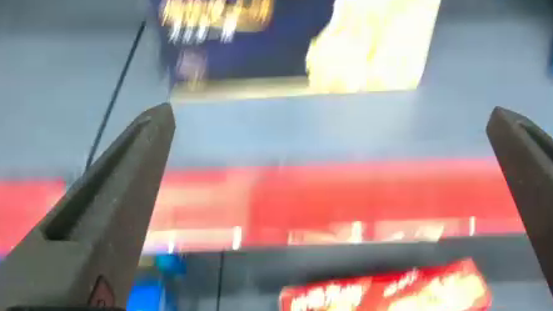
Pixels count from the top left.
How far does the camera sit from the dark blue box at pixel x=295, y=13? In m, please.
I'd say 0.213 metres.
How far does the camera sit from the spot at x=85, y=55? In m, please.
I'd say 0.294 metres.
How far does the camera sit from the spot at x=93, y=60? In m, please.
I'd say 0.289 metres.
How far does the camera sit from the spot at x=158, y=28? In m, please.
I'd say 0.220 metres.
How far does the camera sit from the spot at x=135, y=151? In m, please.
I'd say 0.102 metres.
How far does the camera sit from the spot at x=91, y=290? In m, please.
I'd say 0.076 metres.
